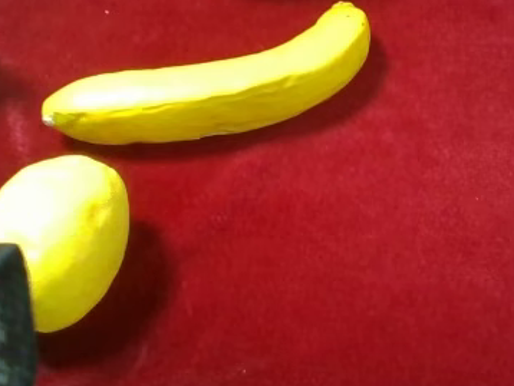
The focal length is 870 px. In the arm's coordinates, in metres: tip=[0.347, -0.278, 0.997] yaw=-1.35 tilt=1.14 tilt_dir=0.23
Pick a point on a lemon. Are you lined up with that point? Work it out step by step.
Lemon: at (62, 207)
Going straight down, the gripper lands: below the image
Error right in the image ≈ -0.115 m
Error up in the image ≈ 0.158 m
Image right, in the arm's axes = (cos(yaw), sin(yaw)) = (cos(-1.35), sin(-1.35)) = (0.219, -0.976)
Image up, in the arm's axes = (-sin(yaw), cos(yaw)) = (0.976, 0.219)
Move = error right × image right + error up × image up = -0.115 × (0.219, -0.976) + 0.158 × (0.976, 0.219) = (0.129, 0.147) m
Goal = tip + move = (0.347, -0.278) + (0.129, 0.147) = (0.476, -0.131) m
Length of the move = √(0.129² + 0.147²) = 0.196 m
Lined up (within 0.02 m)? 0.196 ≥ 0.02, so no
